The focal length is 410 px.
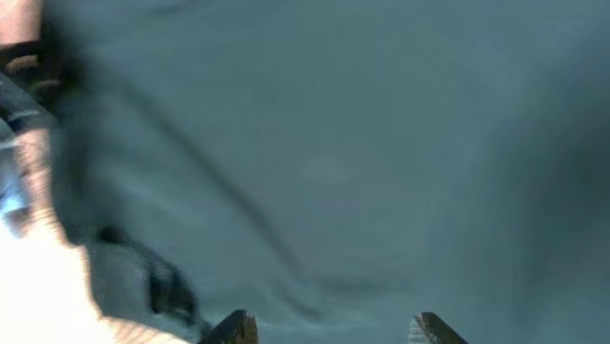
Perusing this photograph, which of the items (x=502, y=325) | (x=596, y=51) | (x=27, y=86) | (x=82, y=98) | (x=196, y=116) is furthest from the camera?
(x=82, y=98)

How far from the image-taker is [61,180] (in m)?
0.51

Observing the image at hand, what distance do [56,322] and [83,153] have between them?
1.024ft

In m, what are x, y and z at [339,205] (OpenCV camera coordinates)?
(0.026, 0.025, 0.309)

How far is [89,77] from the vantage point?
16.57 inches

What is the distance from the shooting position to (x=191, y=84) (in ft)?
1.16

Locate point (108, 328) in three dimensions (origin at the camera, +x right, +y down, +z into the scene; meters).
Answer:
(-0.253, 0.202, 0.544)

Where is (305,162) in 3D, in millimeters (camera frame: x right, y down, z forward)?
(1, -7, 314)

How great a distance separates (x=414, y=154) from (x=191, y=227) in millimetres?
237

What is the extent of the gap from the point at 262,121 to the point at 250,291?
0.533 feet

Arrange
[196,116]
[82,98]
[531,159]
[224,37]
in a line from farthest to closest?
[82,98]
[196,116]
[224,37]
[531,159]

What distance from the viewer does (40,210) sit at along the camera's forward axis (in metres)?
0.55

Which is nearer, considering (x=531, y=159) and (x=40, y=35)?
(x=531, y=159)

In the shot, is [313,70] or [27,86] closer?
[313,70]

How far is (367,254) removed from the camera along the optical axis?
0.31 metres

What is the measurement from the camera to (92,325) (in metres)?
0.57

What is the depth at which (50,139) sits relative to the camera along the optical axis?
49.6 cm

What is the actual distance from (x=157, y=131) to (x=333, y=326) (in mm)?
237

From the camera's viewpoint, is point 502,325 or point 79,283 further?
point 79,283

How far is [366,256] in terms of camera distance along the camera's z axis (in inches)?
12.17

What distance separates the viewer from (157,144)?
39.7 centimetres

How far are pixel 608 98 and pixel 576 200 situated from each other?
5.8 centimetres

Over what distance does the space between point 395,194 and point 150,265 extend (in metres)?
0.30
